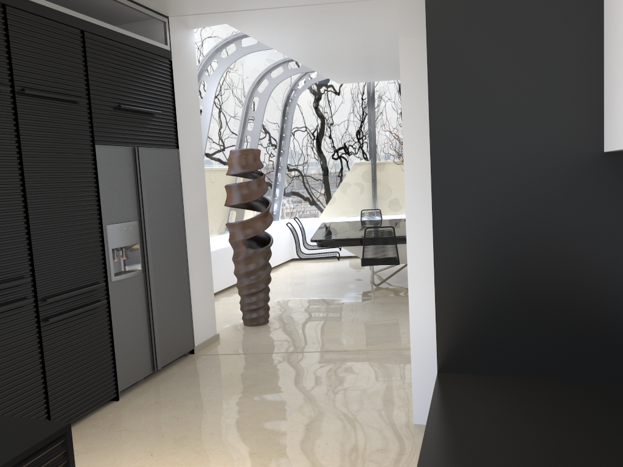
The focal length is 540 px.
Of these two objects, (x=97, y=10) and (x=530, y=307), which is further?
(x=97, y=10)

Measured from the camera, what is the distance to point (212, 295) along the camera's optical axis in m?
5.13

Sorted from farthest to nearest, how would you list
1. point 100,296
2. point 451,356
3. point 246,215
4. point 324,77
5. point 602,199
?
point 246,215, point 324,77, point 100,296, point 451,356, point 602,199

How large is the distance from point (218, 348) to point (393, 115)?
6.03m

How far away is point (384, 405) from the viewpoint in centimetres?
351

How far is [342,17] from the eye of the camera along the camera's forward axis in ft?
15.7

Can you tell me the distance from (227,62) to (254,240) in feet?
7.50

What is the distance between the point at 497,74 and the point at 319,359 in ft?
10.9

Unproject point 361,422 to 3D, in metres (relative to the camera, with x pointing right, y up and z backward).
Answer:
(0.30, -1.15, -3.28)

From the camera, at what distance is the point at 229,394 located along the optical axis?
3822 mm

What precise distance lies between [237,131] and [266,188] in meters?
2.91

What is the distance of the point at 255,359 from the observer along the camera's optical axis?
4565 mm

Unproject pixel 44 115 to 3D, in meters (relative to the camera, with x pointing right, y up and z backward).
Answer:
(-1.61, 0.71, -3.25)

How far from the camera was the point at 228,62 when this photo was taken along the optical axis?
653cm

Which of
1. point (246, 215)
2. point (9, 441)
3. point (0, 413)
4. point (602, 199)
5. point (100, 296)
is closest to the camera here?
point (9, 441)

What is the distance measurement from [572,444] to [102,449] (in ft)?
8.96

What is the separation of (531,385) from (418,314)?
157 centimetres

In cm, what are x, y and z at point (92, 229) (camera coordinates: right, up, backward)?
(-147, 3, -363)

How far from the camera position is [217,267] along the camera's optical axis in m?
7.23

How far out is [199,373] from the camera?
14.1 feet

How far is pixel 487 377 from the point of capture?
165 cm

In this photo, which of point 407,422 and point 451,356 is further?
point 407,422
